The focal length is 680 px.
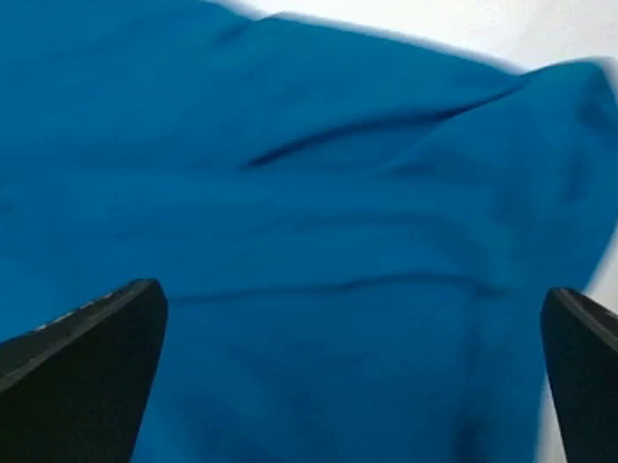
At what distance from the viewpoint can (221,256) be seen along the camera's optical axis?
270 mm

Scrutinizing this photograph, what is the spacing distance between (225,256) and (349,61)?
0.09m

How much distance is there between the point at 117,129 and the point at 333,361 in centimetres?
12.4

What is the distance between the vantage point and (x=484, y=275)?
0.26m

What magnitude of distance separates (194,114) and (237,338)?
8.9 centimetres

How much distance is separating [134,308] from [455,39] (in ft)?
0.60

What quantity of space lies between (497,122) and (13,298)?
0.657 feet

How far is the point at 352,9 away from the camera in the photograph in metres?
0.27

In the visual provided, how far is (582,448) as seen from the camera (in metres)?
0.12

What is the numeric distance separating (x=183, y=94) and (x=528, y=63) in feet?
0.45

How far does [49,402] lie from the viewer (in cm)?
10.3

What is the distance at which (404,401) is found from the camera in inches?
10.27

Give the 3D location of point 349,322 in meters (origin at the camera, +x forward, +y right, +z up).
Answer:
(0.264, 0.016, -0.035)

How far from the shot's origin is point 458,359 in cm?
26.0

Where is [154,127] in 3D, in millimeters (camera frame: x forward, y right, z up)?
(275, -60, 41)

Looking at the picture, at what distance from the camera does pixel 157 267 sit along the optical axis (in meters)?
0.27

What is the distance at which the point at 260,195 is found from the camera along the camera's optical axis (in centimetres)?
27.0

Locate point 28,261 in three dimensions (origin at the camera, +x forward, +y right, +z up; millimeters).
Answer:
(276, -108, -12)
